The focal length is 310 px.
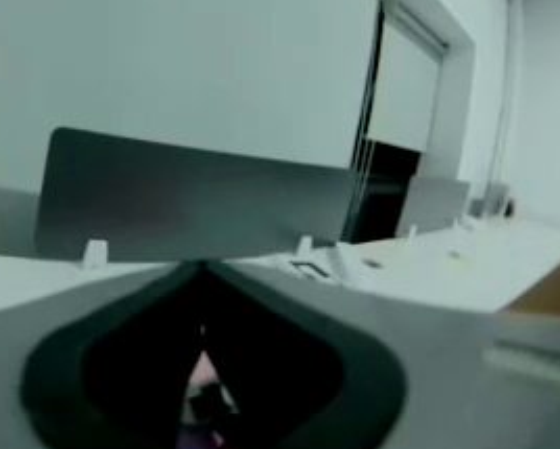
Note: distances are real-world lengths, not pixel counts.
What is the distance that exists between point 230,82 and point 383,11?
0.924 m

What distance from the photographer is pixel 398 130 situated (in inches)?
61.13

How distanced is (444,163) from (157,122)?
1.672m

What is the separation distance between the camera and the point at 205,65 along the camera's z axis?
0.701 metres

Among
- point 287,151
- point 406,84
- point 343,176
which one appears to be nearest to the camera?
point 343,176

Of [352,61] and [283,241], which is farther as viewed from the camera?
[352,61]

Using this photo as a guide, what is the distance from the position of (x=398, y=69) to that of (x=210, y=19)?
1.073 metres

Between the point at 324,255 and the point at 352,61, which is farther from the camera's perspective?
the point at 352,61

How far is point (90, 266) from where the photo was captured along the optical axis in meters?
0.514

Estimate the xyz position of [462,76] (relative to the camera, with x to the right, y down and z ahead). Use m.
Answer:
(1.084, -0.743, 1.638)

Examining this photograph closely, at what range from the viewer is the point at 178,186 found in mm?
574

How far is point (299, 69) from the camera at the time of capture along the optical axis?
3.022 ft

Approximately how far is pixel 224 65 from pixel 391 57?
96.0 cm

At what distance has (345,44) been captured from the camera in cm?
102.9

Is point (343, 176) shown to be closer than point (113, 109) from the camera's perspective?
No

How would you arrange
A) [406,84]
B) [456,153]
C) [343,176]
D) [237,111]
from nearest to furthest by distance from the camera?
1. [237,111]
2. [343,176]
3. [406,84]
4. [456,153]

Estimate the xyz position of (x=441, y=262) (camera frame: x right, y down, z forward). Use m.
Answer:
(0.561, 0.151, 1.152)

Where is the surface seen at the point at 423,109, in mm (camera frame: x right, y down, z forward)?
(820, -579, 1693)

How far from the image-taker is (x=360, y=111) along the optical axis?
121.3cm

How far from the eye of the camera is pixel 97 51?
1.679 feet

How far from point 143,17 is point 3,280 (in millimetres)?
606

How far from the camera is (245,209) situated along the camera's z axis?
0.711m

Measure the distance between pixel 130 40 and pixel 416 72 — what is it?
149.4cm
